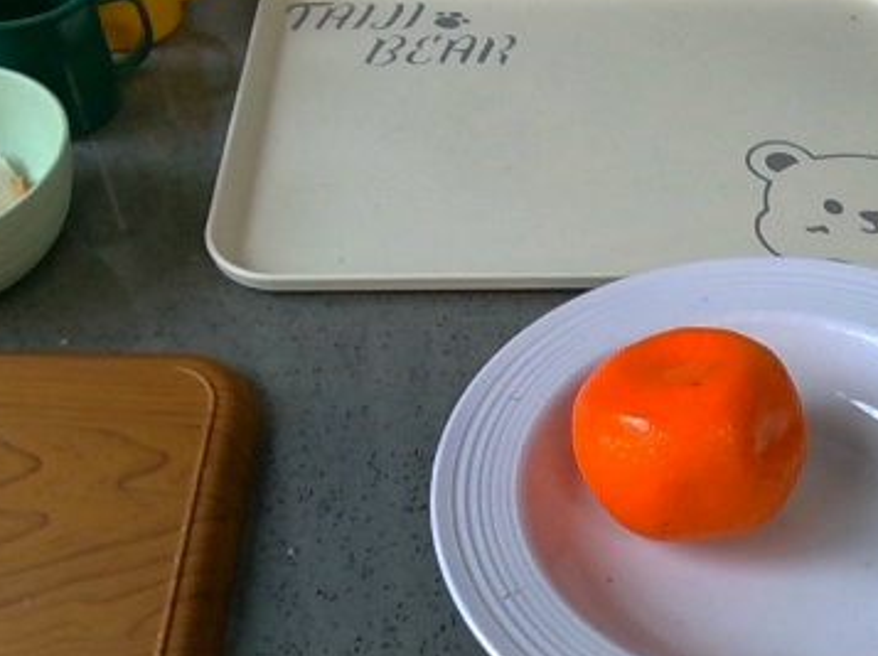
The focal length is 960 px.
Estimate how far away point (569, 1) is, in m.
0.621
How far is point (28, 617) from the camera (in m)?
0.305
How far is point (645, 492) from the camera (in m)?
0.300
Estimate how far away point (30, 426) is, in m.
0.364
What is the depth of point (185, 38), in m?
0.568
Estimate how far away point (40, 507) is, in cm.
33.6
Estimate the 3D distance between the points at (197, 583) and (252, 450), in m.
0.062
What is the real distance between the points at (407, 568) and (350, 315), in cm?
12.6
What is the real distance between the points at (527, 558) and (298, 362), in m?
0.147
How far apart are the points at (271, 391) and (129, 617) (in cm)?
11.6
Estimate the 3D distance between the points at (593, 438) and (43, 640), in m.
0.185
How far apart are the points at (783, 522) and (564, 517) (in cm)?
7.3
